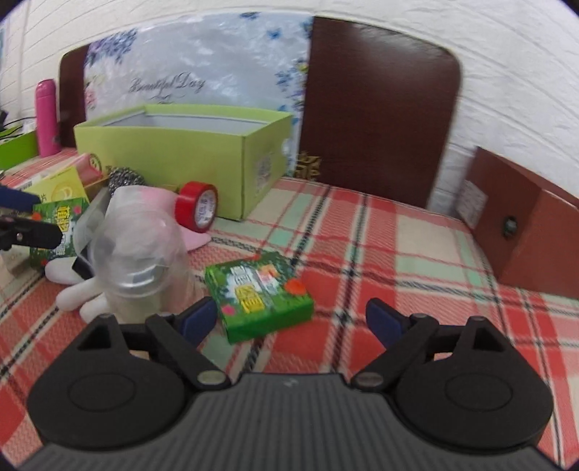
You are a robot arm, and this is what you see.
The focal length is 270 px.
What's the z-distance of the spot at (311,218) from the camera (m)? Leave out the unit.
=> 0.292
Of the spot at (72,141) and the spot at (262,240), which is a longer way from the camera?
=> spot at (72,141)
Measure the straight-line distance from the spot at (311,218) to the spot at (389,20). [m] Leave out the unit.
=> 0.306
